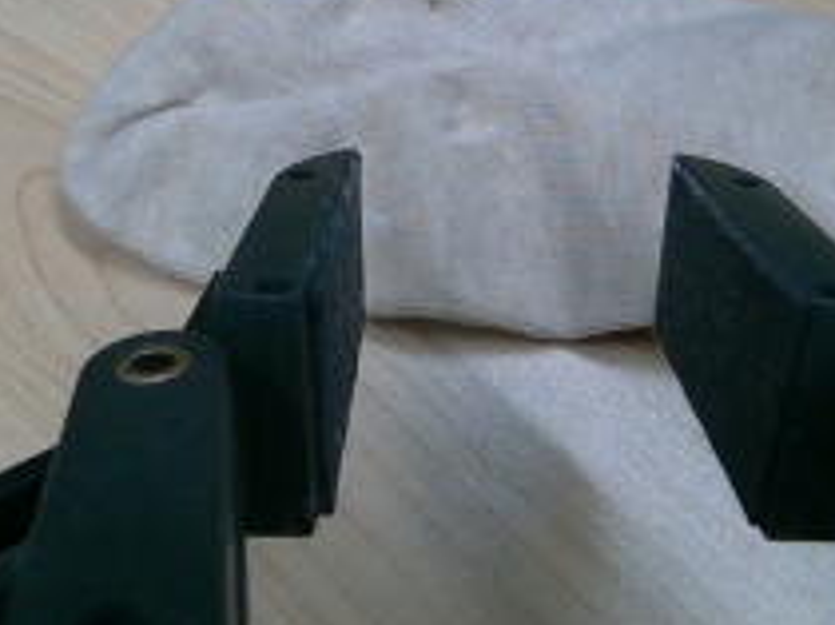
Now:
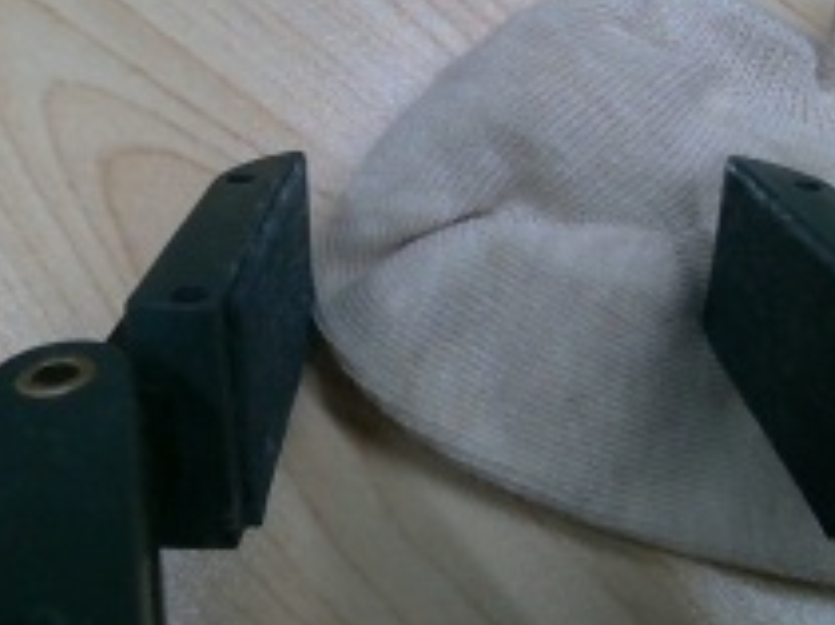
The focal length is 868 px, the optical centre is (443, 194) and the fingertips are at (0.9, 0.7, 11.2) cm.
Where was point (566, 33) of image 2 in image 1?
out of view
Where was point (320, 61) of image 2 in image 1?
[89, 23]
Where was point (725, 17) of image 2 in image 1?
out of view
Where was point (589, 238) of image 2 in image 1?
[253, 107]
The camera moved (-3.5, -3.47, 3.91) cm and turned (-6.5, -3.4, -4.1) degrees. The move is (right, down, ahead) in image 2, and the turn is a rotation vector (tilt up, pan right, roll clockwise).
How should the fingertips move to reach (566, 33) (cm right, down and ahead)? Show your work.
Match in image 1: out of view, so can't triangulate
Depth by eye: about 10.5 cm
Right of the camera = (x - centre x) * depth / focal length = (566 - 443) * 10.5 / 868 = 1.5 cm
Down from the camera = (y - centre y) * depth / focal length = (33 - 194) * 10.5 / 868 = -1.9 cm
From the fingertips = (right, down, depth) - fingertips = (1.5, -1.9, 10.5) - (0.9, 0.7, 11.2) = (0.6, -2.6, -0.7) cm
Would the fingertips close on that exact spot? no
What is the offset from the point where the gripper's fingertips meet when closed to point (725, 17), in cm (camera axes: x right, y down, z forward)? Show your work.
Match in image 1: out of view, so can't triangulate
Depth by eye: about 11.1 cm
Right of the camera = (x - centre x) * depth / focal length = (725 - 443) * 11.1 / 868 = 3.6 cm
Down from the camera = (y - centre y) * depth / focal length = (17 - 194) * 11.1 / 868 = -2.3 cm
From the fingertips = (right, down, depth) - fingertips = (3.6, -2.3, 11.1) - (0.9, 0.7, 11.2) = (2.7, -3.0, -0.1) cm
Would the fingertips close on that exact spot? no
